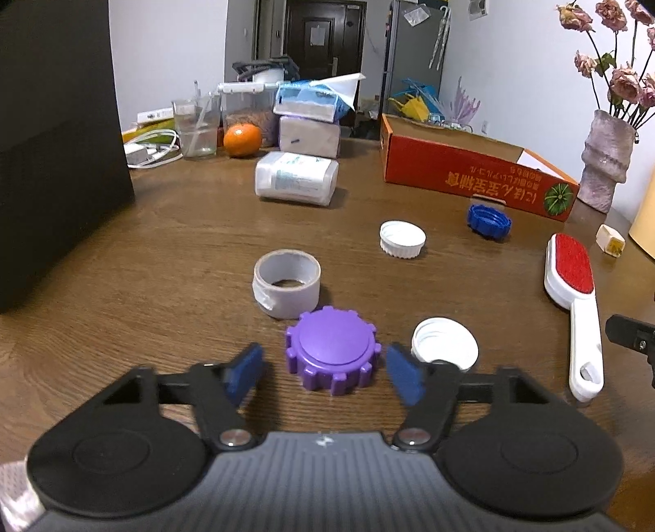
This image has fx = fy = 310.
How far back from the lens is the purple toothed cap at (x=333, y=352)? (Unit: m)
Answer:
0.148 metres
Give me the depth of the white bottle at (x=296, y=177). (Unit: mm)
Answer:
310 millimetres
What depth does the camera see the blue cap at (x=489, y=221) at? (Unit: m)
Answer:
0.326 metres
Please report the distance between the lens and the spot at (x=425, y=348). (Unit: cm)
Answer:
16.4 centimetres
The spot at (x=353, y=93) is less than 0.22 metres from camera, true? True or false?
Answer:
False
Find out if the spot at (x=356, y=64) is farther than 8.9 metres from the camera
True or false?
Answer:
False
